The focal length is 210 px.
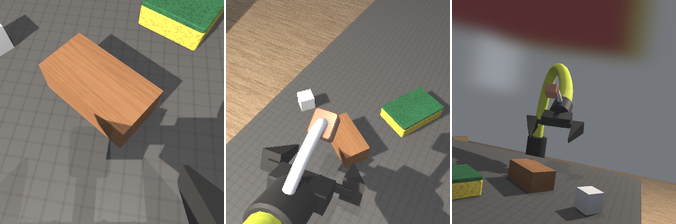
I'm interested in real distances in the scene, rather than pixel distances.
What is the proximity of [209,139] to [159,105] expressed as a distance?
0.174 feet

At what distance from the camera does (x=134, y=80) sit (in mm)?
173

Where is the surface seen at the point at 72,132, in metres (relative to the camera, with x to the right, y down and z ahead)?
(-0.037, 0.019, 0.191)

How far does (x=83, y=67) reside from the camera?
178mm

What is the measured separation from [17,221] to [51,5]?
0.808 feet

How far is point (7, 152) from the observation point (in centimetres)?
18.1

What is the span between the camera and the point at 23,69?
220 millimetres

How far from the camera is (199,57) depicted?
0.761 ft

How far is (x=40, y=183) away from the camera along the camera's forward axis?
17.1 cm

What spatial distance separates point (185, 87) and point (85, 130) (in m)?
0.110

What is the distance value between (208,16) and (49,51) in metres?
0.170

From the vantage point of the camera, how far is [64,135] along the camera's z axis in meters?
0.189

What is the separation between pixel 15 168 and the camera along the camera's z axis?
6.90 inches

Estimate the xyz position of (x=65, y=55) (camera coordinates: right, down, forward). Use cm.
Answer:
(-4.1, -5.0, 18.3)

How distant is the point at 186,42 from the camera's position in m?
0.230

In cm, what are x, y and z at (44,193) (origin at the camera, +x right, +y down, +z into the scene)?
(-5.6, 6.7, 16.8)

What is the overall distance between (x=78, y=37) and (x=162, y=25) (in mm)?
98
